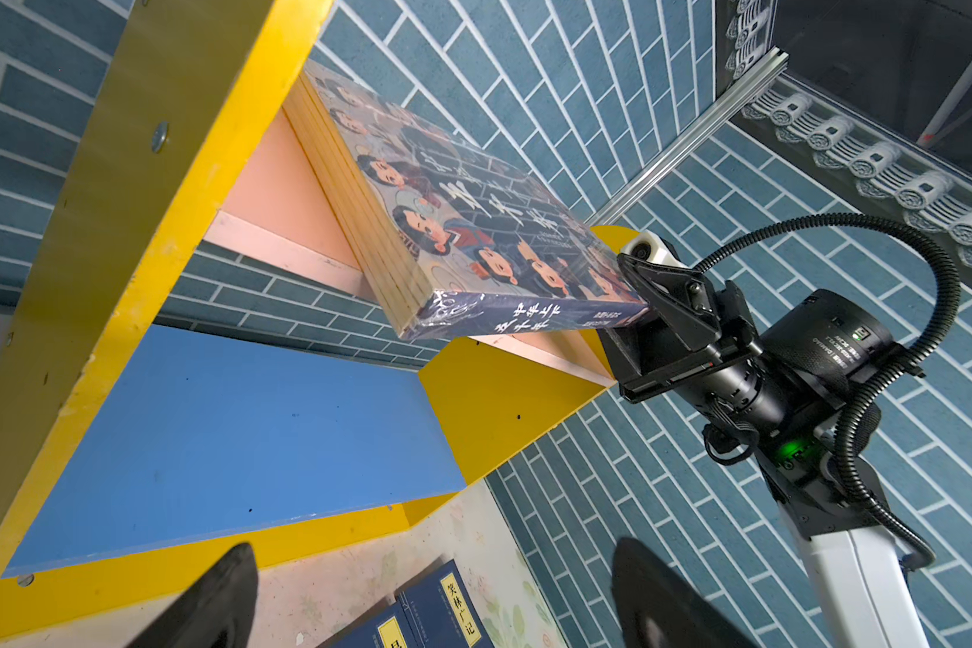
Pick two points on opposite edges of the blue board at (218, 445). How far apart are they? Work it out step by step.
Physical size: about 19.6 cm
Endpoints: (197, 333), (235, 534)
Apparent size = sqrt((235 - 197)^2 + (534 - 333)^2) = 205 px
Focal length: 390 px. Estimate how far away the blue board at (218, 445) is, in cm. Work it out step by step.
Depth = focal length * physical size / apparent size = 390 * 19.6 / 205 = 37.3 cm
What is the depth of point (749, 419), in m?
0.298
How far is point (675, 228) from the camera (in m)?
0.818
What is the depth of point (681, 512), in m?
0.743
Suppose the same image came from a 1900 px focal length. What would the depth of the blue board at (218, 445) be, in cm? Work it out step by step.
Depth = focal length * physical size / apparent size = 1900 * 19.6 / 205 = 181.7 cm
